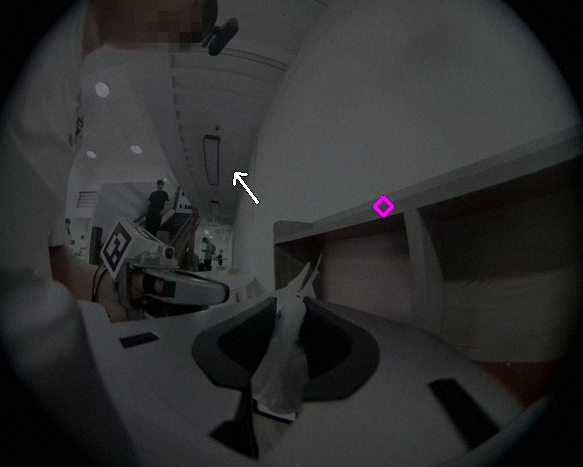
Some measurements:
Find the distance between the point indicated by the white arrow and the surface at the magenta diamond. Around 293.4 cm
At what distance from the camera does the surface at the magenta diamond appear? Around 11.2 cm
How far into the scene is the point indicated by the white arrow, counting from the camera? Around 252.7 cm
